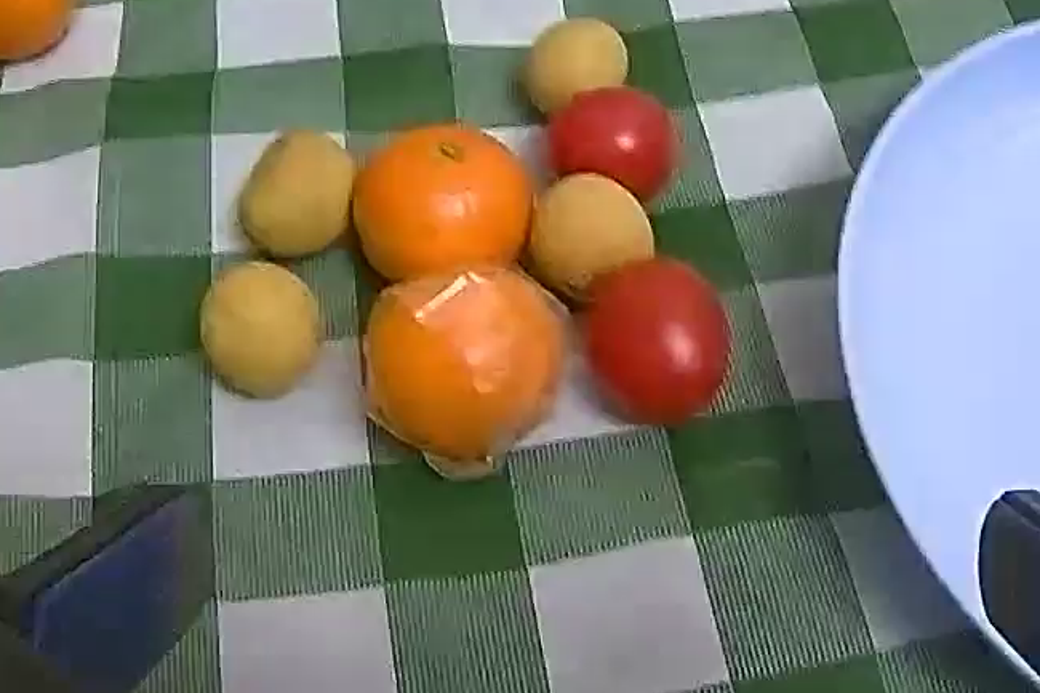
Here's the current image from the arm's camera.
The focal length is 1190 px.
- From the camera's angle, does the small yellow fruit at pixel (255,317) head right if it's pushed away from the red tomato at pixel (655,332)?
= no
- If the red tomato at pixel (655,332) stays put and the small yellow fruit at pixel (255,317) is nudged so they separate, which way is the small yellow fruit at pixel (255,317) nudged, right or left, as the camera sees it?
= left
